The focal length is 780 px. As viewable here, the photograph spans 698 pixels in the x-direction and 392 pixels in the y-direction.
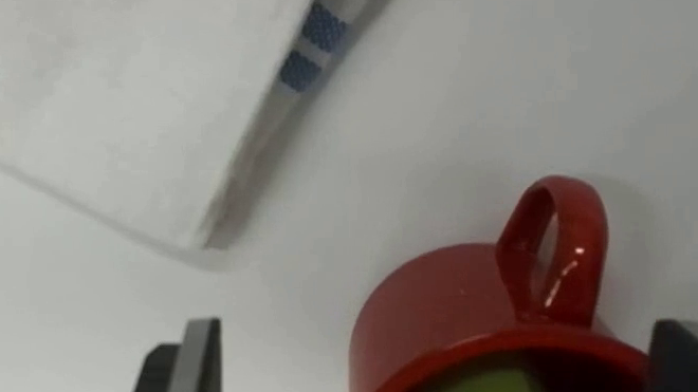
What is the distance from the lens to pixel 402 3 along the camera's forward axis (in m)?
0.227

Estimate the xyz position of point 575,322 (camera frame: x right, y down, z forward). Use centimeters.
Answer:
(5.1, 2.9, 17.9)

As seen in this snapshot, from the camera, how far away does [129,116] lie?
0.713 ft

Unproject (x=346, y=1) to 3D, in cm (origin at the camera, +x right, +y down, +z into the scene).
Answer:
(-0.1, -5.3, 21.7)

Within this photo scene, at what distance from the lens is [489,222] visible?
0.244m

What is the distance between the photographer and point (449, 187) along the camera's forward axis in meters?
0.241

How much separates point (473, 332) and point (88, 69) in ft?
0.415

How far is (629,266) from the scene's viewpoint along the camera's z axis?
250 millimetres

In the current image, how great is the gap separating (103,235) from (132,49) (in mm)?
64

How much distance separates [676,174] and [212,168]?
0.138m

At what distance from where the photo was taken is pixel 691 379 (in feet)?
0.477

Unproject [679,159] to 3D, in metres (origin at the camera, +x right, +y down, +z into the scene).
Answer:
(0.097, -0.010, 0.241)

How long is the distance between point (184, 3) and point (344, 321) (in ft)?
0.363

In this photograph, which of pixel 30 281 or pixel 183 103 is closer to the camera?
pixel 183 103

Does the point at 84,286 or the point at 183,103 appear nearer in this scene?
the point at 183,103

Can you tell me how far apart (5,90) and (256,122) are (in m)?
0.072

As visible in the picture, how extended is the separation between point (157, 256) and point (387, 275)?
7.4 centimetres

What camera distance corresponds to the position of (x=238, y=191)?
234 millimetres

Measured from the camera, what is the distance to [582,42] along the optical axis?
0.231 meters

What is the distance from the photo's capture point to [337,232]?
244 millimetres
